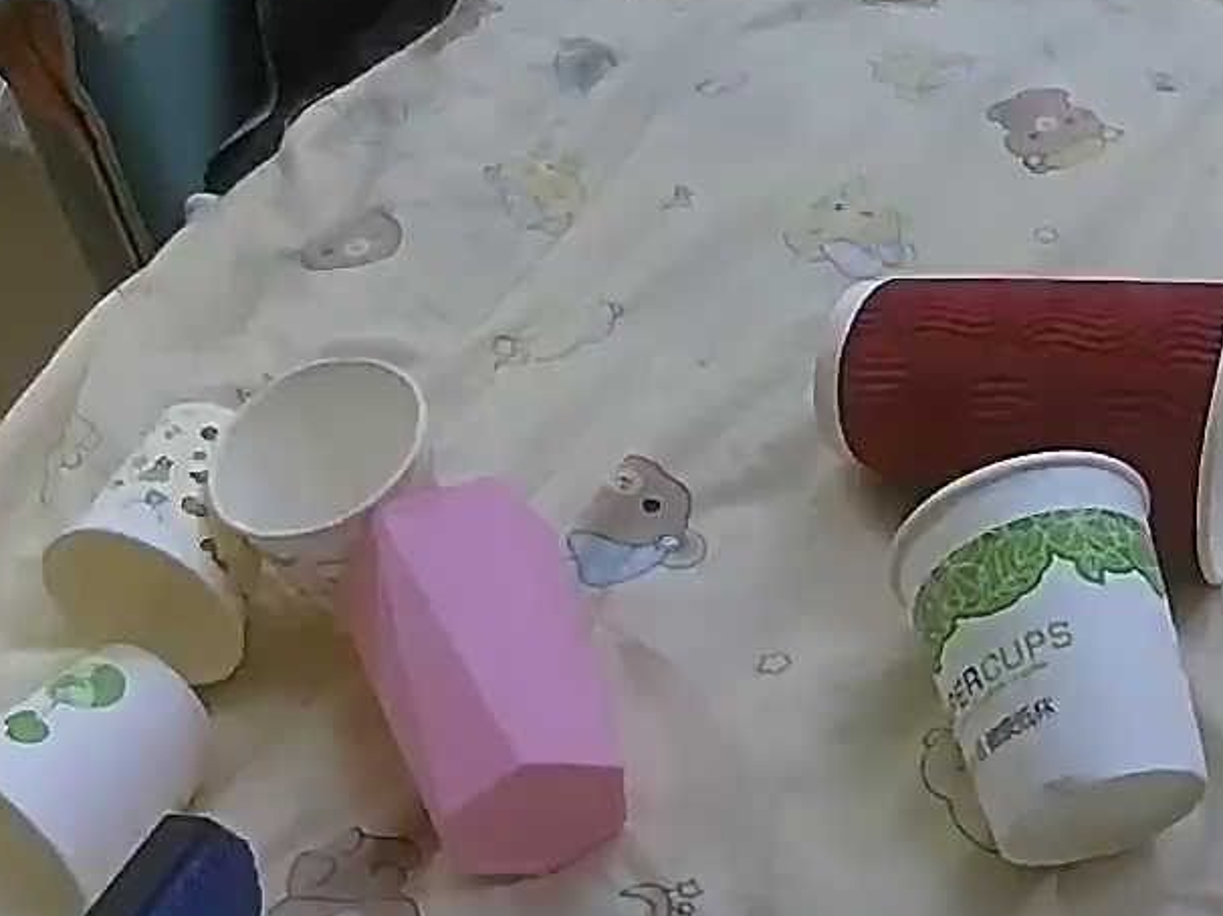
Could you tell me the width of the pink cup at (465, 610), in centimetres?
6 centimetres
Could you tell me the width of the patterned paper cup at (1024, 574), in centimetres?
6 centimetres
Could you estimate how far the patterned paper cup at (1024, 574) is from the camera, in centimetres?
I'd say 28 centimetres.
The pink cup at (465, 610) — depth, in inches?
The pink cup at (465, 610) sits about 12 inches away.
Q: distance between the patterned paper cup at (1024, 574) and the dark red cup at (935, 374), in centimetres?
9 centimetres
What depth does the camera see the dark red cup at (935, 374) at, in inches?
Roughly 14 inches.
